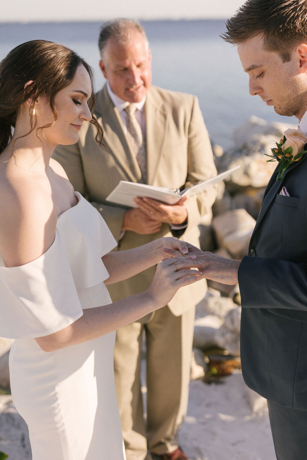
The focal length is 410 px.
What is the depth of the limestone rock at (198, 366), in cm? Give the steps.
Edge pixels: (198, 348), (196, 379)
Physical span ≈ 29.0 cm
Span in the image = √((198 - 196)² + (379 - 348)²) = 31 px
Depth = focal length · physical span / span in the image = 410 · 29.0 / 31 = 383.5 cm
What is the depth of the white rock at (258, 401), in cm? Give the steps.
Edge pixels: (247, 387), (256, 414)
Physical span ≈ 23.5 cm
Span in the image = √((256 - 247)² + (414 - 387)²) = 28 px
Depth = focal length · physical span / span in the image = 410 · 23.5 / 28 = 344.1 cm
